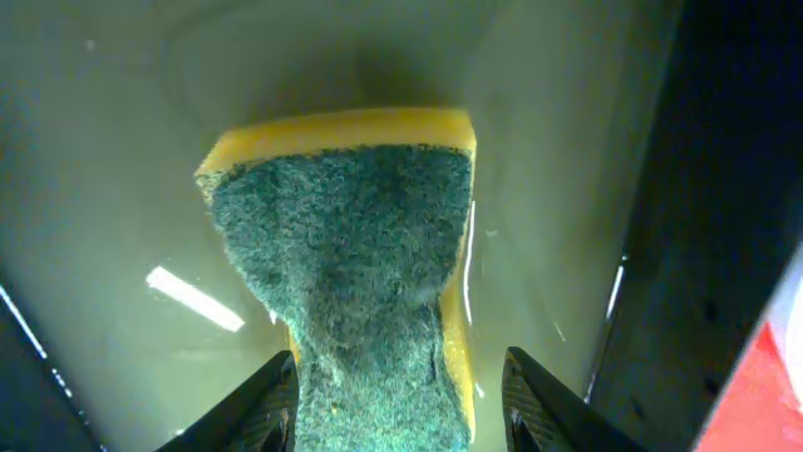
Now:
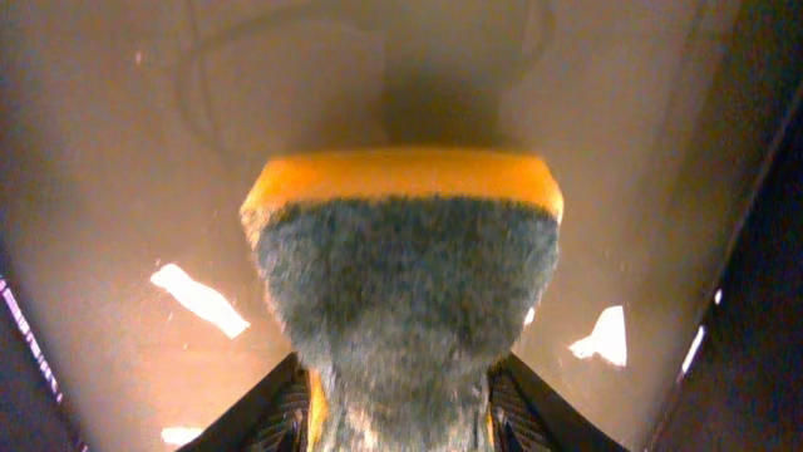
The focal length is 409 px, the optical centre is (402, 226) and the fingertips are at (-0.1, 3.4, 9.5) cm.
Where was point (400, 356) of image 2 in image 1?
[348, 294]
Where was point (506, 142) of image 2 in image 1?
[433, 99]
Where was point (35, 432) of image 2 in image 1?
[54, 438]
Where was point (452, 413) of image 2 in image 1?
[405, 345]
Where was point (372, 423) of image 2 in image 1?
[336, 361]
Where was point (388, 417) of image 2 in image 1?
[347, 352]
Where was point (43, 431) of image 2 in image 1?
[61, 433]
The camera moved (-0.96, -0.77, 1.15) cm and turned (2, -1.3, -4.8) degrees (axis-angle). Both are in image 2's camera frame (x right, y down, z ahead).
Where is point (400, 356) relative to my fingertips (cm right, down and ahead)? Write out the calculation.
In image 1: (348, 294)
Lens distortion: small
Without the rotation = (348, 294) rotated by (-2, 1.3, 4.8) degrees = (351, 304)
Parallax in y = 304 - 356 = -52 px
Pixels from centre = 304 - 226 = 78 px
Depth = (focal length * move down - pixels from centre * move ahead) / parallax = (409 * (-0.77) - 78 * 1.15) / (-52) = (-314.93 - 89.7) / (-52) = -404.63 / (-52) = 7.8 cm
Right of the camera = (x - centre x) * depth / focal length = (400 - 402) * 7.8 / 409 = 0.0 cm
Down from the camera = (y - centre y) * depth / focal length = (356 - 226) * 7.8 / 409 = 2.5 cm
From the fingertips = (right, down, depth) - fingertips = (0.0, 2.5, 7.8) - (-0.1, 3.4, 9.5) = (0.1, -0.9, -1.7) cm
Would the fingertips close on that exact spot? maybe
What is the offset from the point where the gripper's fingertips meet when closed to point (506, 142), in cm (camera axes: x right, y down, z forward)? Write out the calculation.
In image 1: (433, 99)
Lens distortion: small
Without the rotation = (433, 99) rotated by (-2, 1.3, 4.8) degrees = (452, 118)
Parallax in x = 452 - 506 = -54 px
Pixels from centre = 452 - 402 = 50 px
Depth = (focal length * move right - pixels from centre * move ahead) / parallax = (409 * (-0.96) - 50 * 1.15) / (-54) = (-392.64 - 57.5) / (-54) = -450.14 / (-54) = 8.3 cm
Right of the camera = (x - centre x) * depth / focal length = (506 - 402) * 8.3 / 409 = 2.1 cm
Down from the camera = (y - centre y) * depth / focal length = (142 - 226) * 8.3 / 409 = -1.7 cm
From the fingertips = (right, down, depth) - fingertips = (2.1, -1.7, 8.3) - (-0.1, 3.4, 9.5) = (2.2, -5.1, -1.2) cm
Would the fingertips close on that exact spot? no
